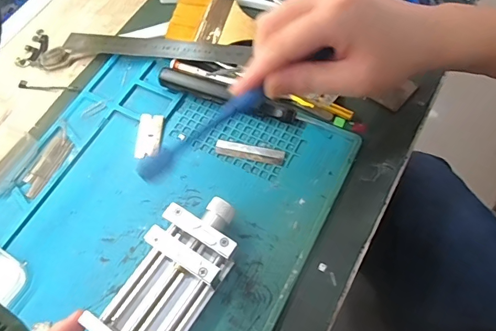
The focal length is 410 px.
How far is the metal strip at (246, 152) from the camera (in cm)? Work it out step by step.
Edges: (215, 146), (285, 159)
Real size ~ 5.8 cm
Apparent size = sqrt((285 - 215)**2 + (159 - 146)**2) = 71 px
Depth = focal length * real size / apparent size = 410 * 5.8 / 71 = 33.5 cm
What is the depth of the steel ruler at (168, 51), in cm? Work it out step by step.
Edges: (64, 43), (251, 55)
Real size ~ 17.9 cm
Apparent size = sqrt((251 - 64)**2 + (55 - 43)**2) = 187 px
Depth = focal length * real size / apparent size = 410 * 17.9 / 187 = 39.2 cm
